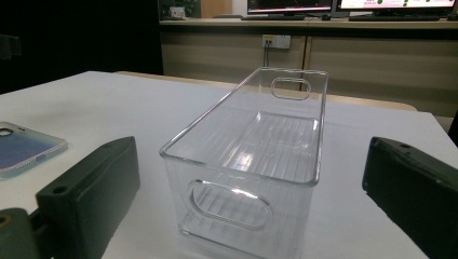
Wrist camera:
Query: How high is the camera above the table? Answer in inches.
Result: 6.1
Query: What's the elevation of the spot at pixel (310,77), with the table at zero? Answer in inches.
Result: 2.6
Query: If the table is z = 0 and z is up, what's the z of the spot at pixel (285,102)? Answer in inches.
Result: 1.0
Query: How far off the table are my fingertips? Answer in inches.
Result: 3.9
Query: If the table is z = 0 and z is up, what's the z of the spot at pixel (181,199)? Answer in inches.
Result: 1.3
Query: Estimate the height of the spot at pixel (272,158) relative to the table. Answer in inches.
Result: 0.0
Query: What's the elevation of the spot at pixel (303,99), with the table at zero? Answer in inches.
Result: 1.3
